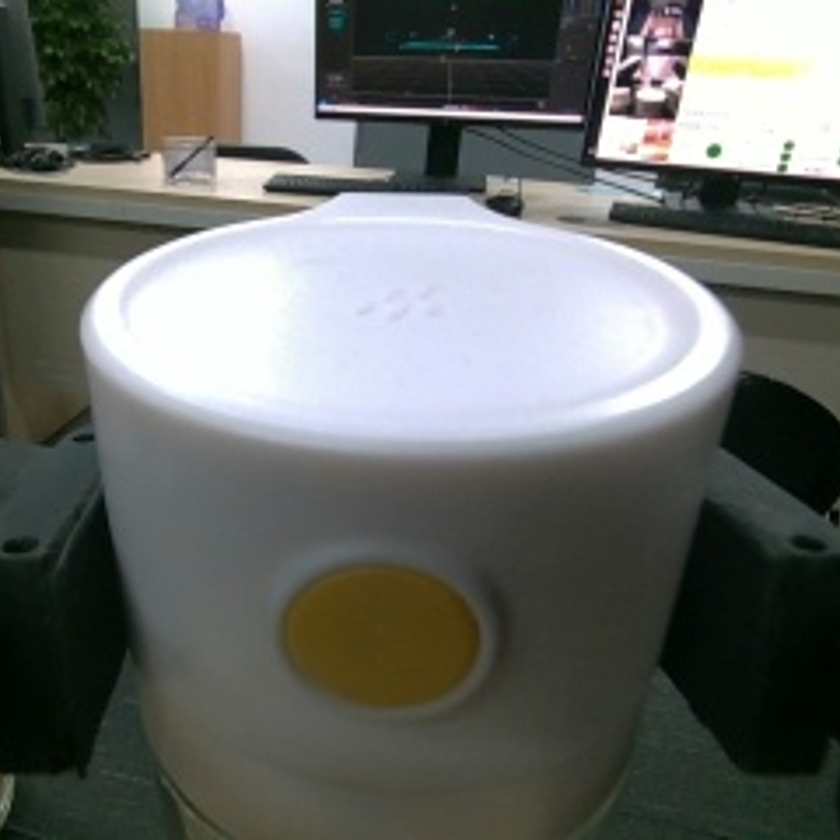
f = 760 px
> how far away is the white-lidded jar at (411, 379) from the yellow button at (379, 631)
About 2.0 cm
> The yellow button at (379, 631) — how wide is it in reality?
About 1.5 cm
